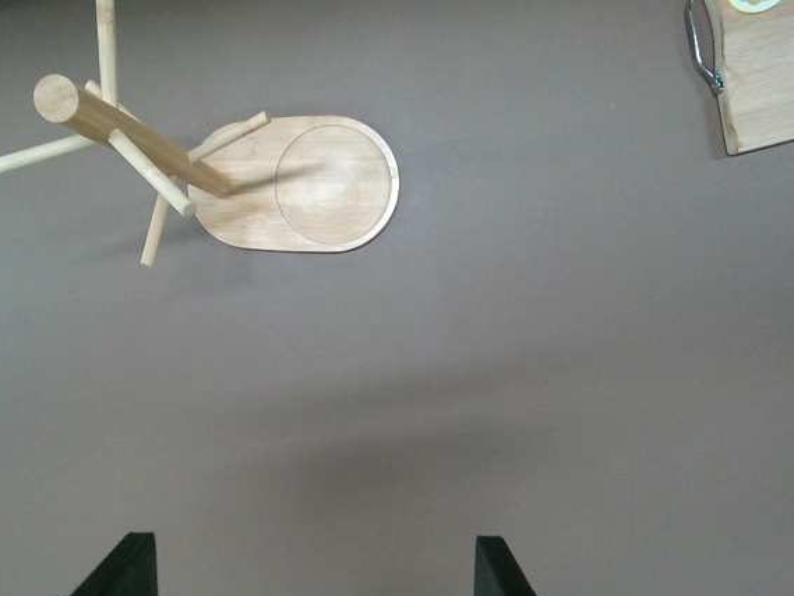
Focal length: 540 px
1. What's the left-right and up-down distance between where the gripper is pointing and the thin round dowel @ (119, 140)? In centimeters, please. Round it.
left: 13 centimetres; up: 17 centimetres
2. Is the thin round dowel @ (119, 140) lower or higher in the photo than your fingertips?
higher
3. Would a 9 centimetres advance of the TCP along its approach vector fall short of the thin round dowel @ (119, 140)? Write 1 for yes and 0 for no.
1
